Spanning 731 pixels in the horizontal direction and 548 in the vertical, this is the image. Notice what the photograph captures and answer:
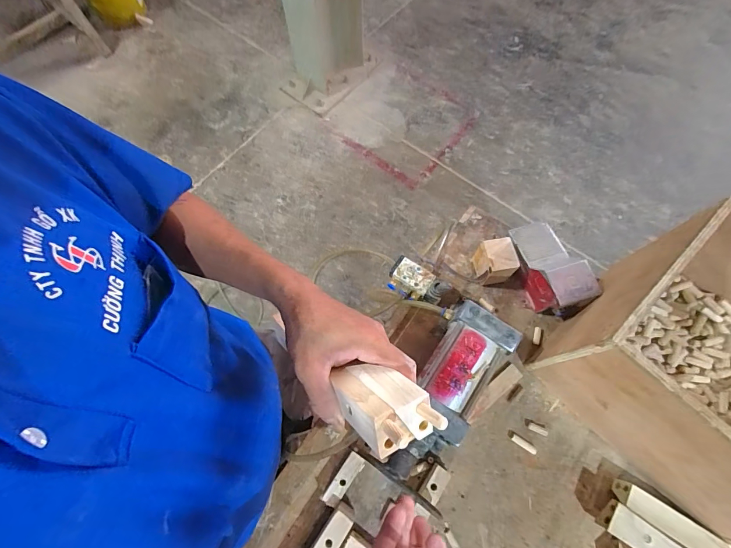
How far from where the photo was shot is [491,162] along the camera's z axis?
171.5 centimetres

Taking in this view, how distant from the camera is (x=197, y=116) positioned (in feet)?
5.893

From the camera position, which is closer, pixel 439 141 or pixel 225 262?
pixel 225 262

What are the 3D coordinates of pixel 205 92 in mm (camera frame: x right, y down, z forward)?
(-831, -942, 1868)

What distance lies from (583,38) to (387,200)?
1448 millimetres

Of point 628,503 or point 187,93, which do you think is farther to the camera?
point 187,93

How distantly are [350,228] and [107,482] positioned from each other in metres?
1.419

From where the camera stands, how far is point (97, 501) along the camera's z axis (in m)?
0.198

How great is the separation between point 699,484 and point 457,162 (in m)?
1.513

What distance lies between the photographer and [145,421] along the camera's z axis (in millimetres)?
241

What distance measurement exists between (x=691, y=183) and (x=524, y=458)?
66.70 inches

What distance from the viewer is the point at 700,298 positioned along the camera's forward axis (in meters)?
0.531

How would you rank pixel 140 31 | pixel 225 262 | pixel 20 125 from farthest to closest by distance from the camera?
pixel 140 31 > pixel 225 262 > pixel 20 125

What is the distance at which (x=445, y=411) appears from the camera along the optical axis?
486 mm

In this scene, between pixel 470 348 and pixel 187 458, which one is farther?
pixel 470 348

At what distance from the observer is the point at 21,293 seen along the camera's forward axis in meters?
0.184

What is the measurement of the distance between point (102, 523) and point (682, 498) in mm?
670

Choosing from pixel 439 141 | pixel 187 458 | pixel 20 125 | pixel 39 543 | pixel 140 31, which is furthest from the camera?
pixel 140 31

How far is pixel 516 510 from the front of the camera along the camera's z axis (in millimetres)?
530

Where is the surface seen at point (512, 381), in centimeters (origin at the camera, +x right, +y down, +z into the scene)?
(23.9, 17.5, 58.9)

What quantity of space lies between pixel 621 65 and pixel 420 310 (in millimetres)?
2107

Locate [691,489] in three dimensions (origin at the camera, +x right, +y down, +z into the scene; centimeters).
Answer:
(41.4, 27.4, 46.0)

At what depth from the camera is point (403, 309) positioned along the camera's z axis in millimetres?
630
